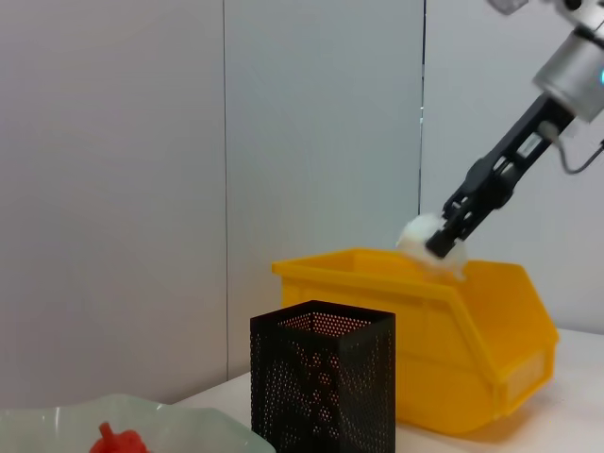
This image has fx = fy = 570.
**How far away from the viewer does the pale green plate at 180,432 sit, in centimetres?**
Approx. 36.0 centimetres.

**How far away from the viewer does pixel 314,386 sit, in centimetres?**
Approx. 35.2 centimetres.

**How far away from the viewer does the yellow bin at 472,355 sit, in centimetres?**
Approx. 42.4 centimetres.

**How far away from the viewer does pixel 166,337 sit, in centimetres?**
Approx. 52.2 centimetres.

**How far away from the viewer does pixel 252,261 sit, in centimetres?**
Approx. 60.6 centimetres.

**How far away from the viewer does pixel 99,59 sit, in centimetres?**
Approx. 45.2 centimetres.

